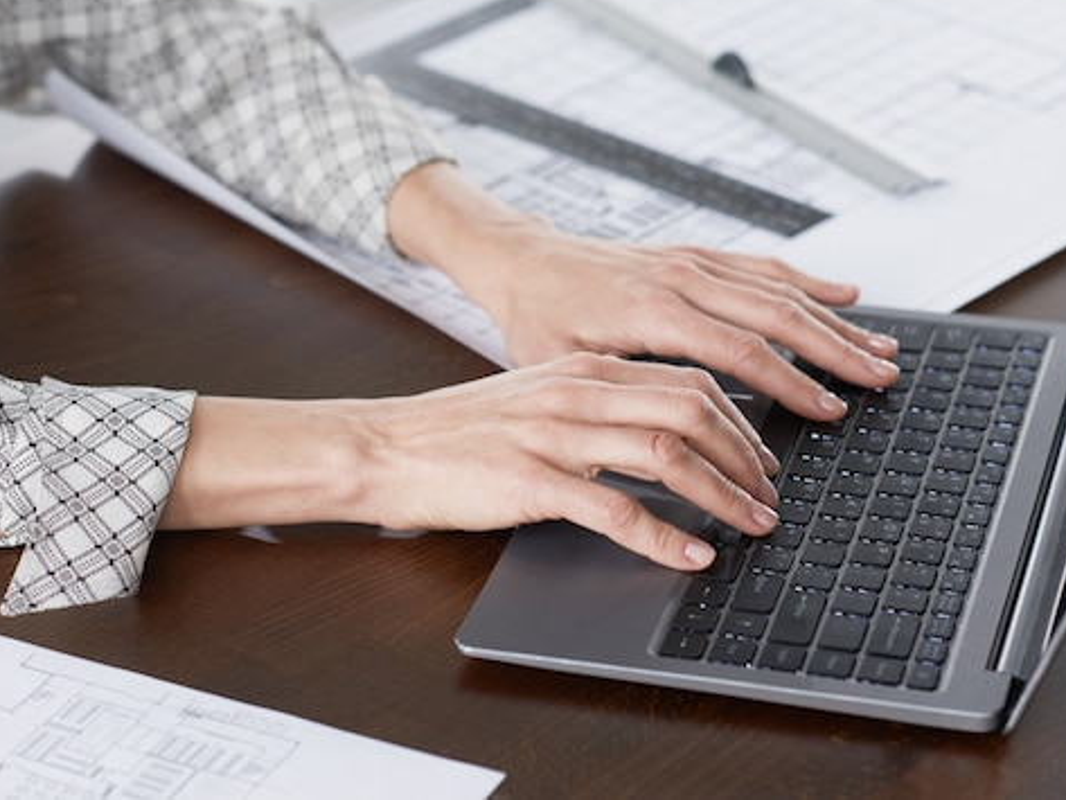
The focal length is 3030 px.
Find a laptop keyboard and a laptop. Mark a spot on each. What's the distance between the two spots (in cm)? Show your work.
Laptop keyboard: at (873, 521), depth ~ 117.0 cm
Laptop: at (925, 492), depth ~ 118.9 cm
Difference in the image plane ~ 2.4 cm
Depth difference = 118.9 - 117.0 = 1.9 cm
Straight-line distance = sqrt(difference in the image plane**2 + depth difference**2) = sqrt(2.4**2 + 1.9**2) = 3.1 cm
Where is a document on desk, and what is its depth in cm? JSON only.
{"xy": [850, 41], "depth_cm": 160.9}
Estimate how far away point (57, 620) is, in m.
1.157
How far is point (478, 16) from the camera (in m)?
1.643
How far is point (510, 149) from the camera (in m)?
1.506
